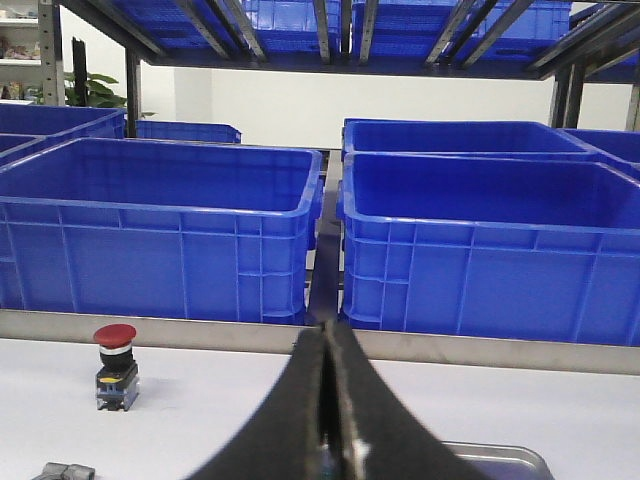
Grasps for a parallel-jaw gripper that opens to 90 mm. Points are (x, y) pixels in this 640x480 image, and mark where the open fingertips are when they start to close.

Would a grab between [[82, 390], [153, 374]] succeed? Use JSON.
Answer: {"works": false, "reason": "misses"}

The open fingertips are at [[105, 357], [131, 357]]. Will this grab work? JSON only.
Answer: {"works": false, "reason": "too_narrow"}

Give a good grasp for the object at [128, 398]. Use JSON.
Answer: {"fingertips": [[83, 367], [149, 356]]}

